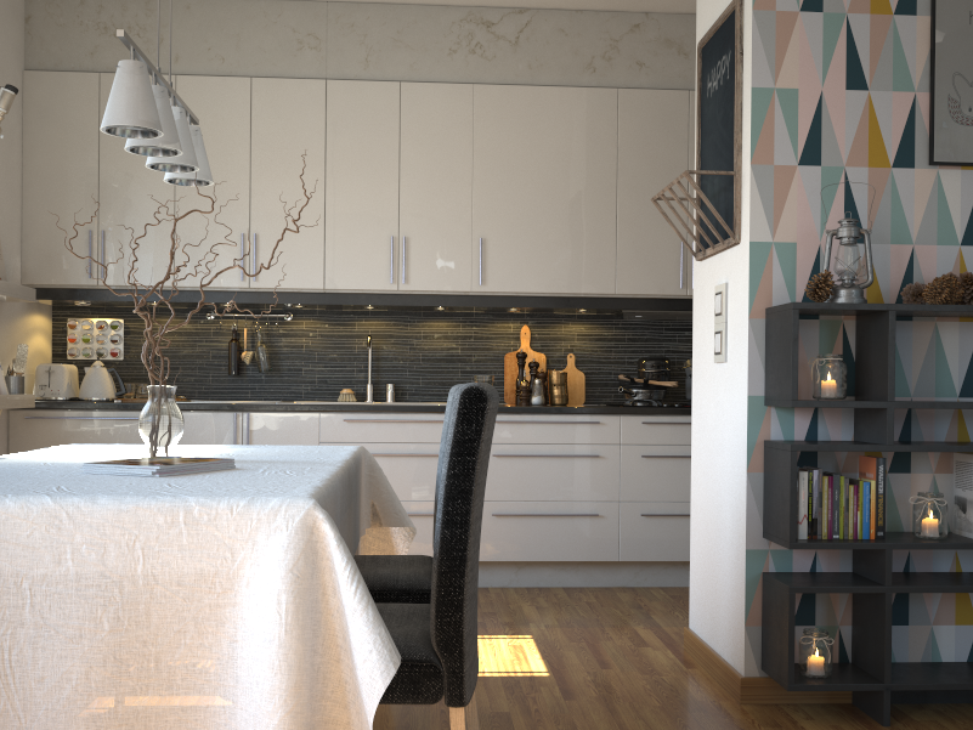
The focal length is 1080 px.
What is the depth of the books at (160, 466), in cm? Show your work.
Endpoints: (83, 466), (235, 466)
Actual size ≈ 33.1 cm
Apparent size = 235 - 83 = 152 px
Depth = focal length · actual size / apparent size = 1080 · 33.1 / 152 = 235.2 cm
